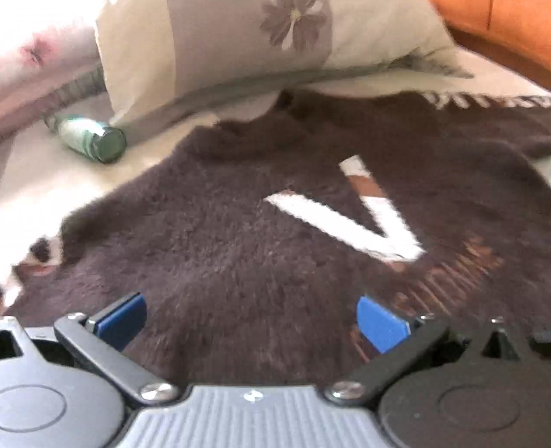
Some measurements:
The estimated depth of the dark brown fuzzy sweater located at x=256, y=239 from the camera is 25 centimeters.
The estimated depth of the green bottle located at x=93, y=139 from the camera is 34 centimeters.
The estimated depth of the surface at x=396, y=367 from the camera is 7 centimeters.
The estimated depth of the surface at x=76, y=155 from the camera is 38 centimeters.
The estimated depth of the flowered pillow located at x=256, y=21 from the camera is 38 centimeters.
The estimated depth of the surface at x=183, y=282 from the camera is 22 centimeters.
